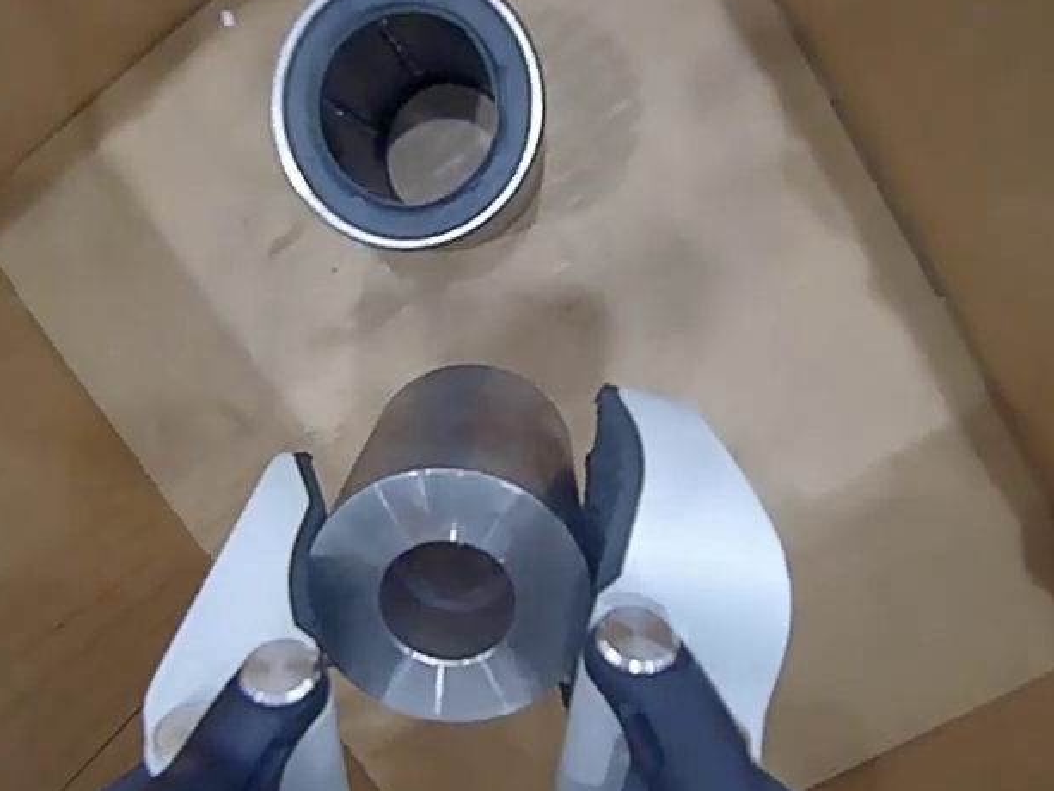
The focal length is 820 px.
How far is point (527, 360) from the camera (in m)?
0.229
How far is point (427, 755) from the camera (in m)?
0.263
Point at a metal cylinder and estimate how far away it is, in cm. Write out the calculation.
Location: (447, 587)
Endpoints: (312, 565), (576, 527)
Size in the image = √((576 - 312)² + (565 - 527)²) = 267 px
Physical size ≈ 3.2 cm
Distance = focal length × physical size / size in the image = 820 × 3.2 / 267 = 9.8 cm
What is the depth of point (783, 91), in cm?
20.4
